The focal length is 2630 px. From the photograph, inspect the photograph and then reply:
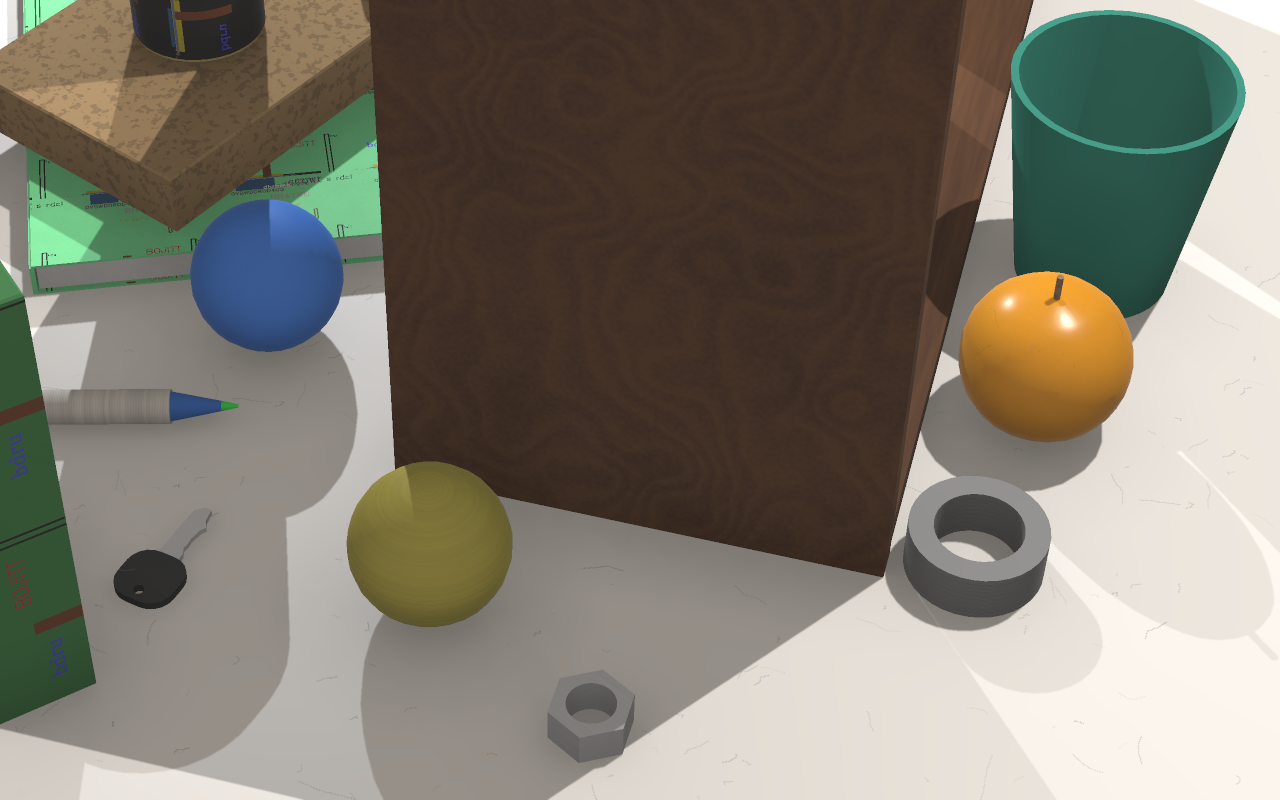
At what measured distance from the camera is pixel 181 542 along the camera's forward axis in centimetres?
92.0

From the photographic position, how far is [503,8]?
0.791 m

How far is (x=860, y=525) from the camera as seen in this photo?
2.970 feet

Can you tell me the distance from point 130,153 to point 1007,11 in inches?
15.18

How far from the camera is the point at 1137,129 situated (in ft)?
3.374

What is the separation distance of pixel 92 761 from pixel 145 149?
0.873 ft

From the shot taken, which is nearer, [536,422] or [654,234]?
[654,234]

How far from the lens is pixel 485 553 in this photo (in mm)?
869

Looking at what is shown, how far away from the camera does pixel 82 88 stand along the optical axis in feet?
3.405

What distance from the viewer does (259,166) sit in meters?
1.043

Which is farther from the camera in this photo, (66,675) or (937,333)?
(937,333)

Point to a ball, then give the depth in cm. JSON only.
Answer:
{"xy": [429, 544], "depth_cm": 86.0}

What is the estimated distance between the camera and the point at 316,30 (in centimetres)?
106.9

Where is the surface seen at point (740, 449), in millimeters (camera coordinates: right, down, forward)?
(34, 17, 895)

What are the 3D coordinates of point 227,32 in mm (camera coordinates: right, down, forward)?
(-163, -146, 1040)

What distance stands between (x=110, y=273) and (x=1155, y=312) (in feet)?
1.330

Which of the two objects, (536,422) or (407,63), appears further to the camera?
(536,422)

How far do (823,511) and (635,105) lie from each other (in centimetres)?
17.6
